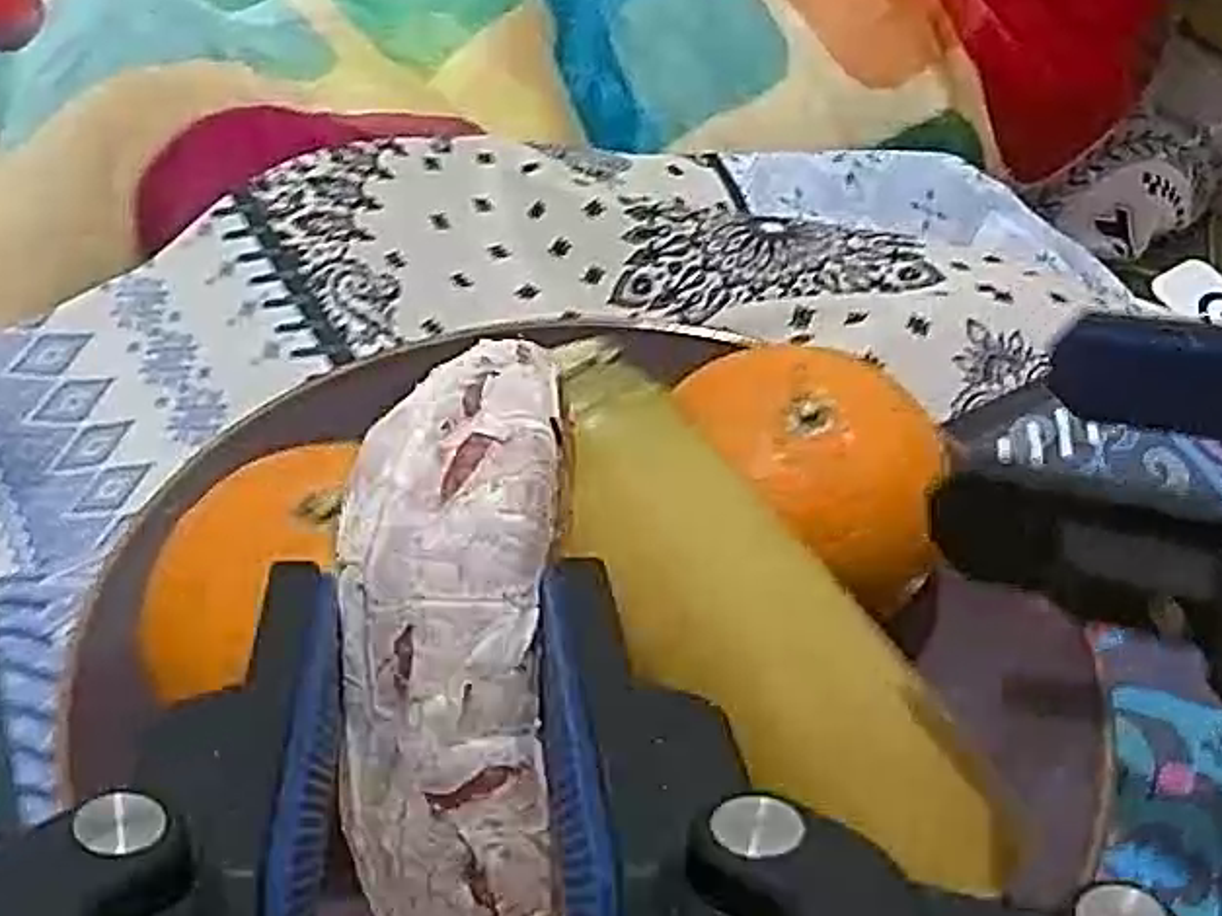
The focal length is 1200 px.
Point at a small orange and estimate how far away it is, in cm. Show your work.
Position in the image: (271, 511)
Edge pixels: (149, 678), (331, 442)
Span in the image = sqrt((331 - 149)^2 + (678 - 442)^2) = 298 px
Real span ≈ 5.1 cm
Distance from the camera = focal length * real span / span in the image = 1200 * 5.1 / 298 = 20.5 cm
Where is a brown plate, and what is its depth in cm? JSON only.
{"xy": [1008, 659], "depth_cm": 20.6}
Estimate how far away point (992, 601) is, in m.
0.22
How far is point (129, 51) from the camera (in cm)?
42.9
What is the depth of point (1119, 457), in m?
0.26
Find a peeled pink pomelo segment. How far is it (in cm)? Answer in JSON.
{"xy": [445, 529], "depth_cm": 12.8}
